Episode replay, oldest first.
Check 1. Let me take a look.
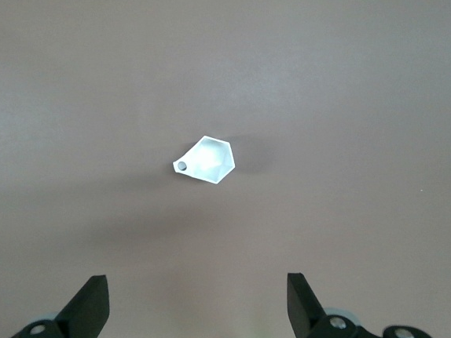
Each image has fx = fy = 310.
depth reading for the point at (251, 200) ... 646 mm.
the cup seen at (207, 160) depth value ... 607 mm.
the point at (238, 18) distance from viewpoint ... 587 mm.
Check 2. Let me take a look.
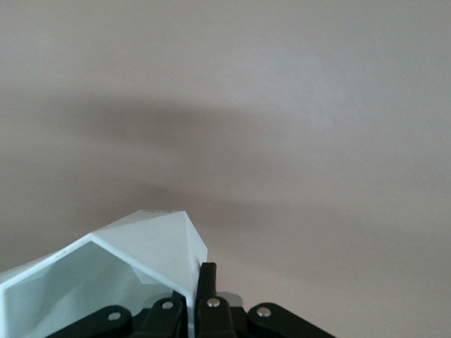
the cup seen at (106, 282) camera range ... 170 mm.
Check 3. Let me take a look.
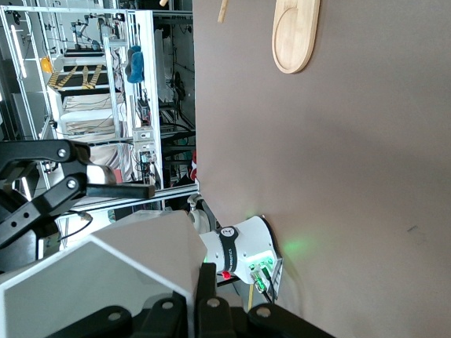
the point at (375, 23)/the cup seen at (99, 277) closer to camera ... The cup seen at (99, 277).
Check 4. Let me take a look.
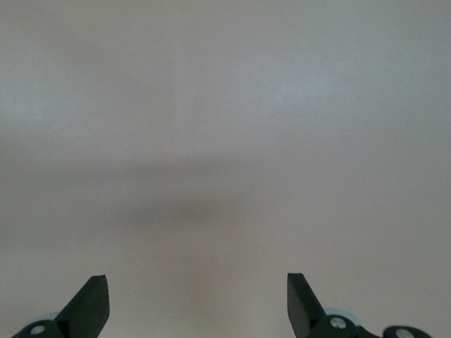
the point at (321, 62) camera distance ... 554 mm.
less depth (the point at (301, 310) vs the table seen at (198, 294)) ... The point at (301, 310).
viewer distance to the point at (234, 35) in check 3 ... 935 mm.
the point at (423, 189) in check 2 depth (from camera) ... 271 mm.
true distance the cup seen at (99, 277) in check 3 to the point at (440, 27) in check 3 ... 470 mm.
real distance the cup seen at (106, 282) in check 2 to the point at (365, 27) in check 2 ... 265 mm.
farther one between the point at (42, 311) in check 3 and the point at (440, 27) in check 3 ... The point at (440, 27) in check 3.
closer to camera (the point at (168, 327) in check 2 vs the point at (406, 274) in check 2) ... The point at (168, 327) in check 2.
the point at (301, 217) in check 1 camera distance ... 652 mm.
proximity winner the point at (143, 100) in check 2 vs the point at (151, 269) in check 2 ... The point at (151, 269) in check 2.
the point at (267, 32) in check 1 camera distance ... 592 mm.
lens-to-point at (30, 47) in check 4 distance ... 588 mm.
